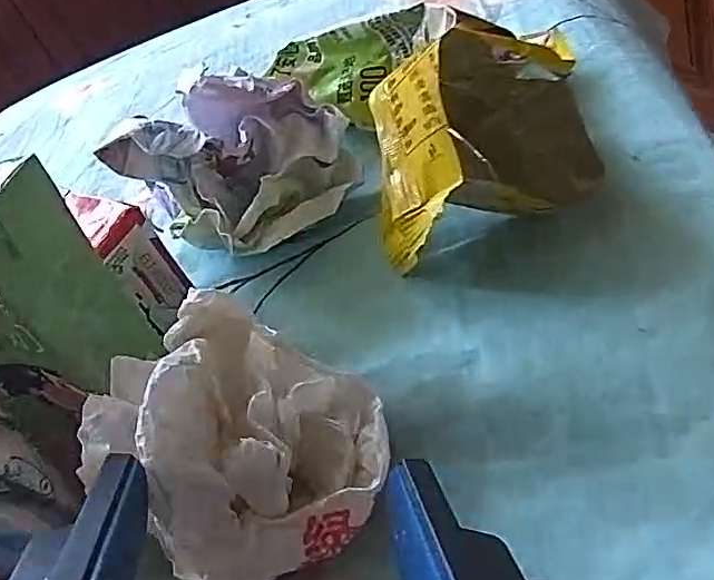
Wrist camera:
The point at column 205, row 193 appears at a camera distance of 203 millimeters.
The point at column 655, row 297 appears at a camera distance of 154 millimeters.
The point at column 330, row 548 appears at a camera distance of 134 millimeters.
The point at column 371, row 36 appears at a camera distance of 241 millimeters.
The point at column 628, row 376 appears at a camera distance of 144 millimeters.
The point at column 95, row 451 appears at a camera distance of 128 millimeters.
